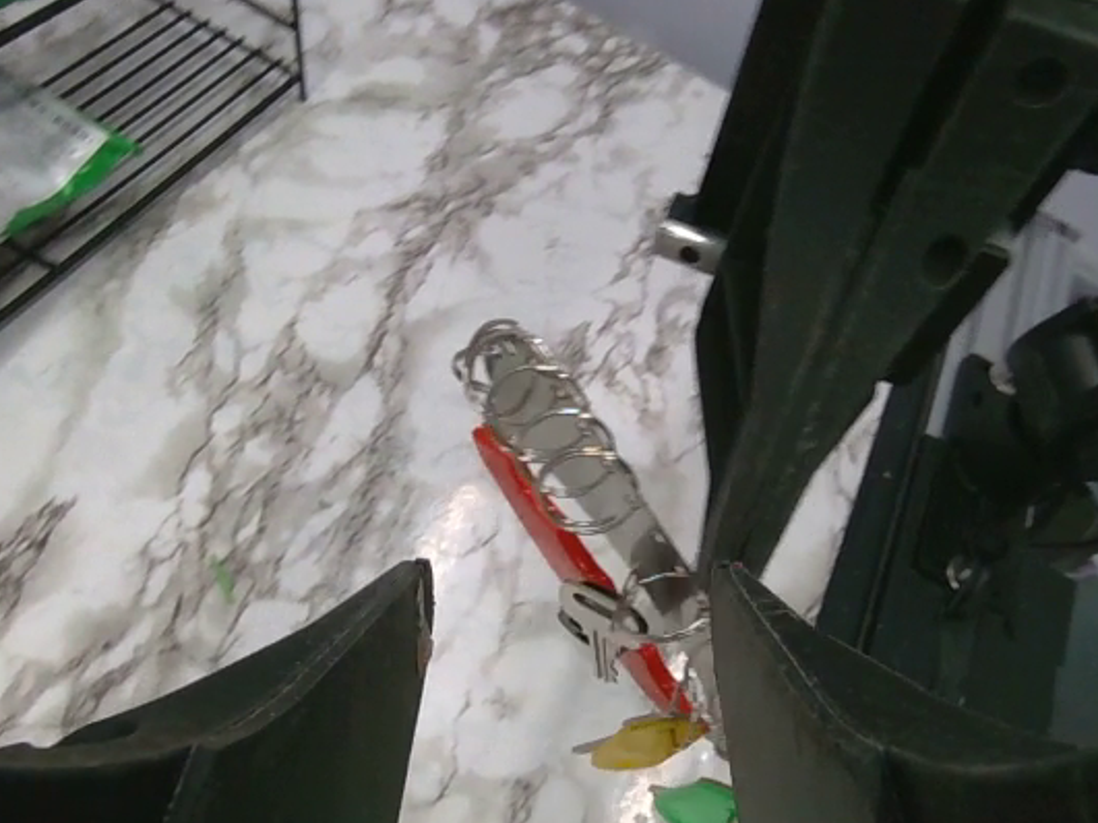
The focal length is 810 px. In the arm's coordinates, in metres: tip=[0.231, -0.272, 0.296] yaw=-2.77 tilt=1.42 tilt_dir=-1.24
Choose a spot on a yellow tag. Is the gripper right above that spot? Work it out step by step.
Yellow tag: at (646, 743)
Spot straight below the gripper: (443, 810)
Offset right in the picture ≈ 0.042 m
Offset up in the picture ≈ -0.009 m, after correcting for the viewing angle (in raw pixels, the point is above the landing spot)
Picture right, in the arm's axes = (cos(yaw), sin(yaw)) = (cos(-2.77), sin(-2.77)) = (-0.932, -0.363)
Picture up, in the arm's axes = (-sin(yaw), cos(yaw)) = (0.363, -0.932)
Move = offset right * picture right + offset up * picture up = 0.042 * (-0.932, -0.363) + (-0.009) * (0.363, -0.932) = (-0.042, -0.007) m
New position = tip + move = (0.231, -0.272) + (-0.042, -0.007) = (0.189, -0.279) m
Length of the move = sqrt((-0.042)^2 + (-0.007)^2) = 0.043 m
Lined up (within 0.02 m)? 0.043 >= 0.02, so no
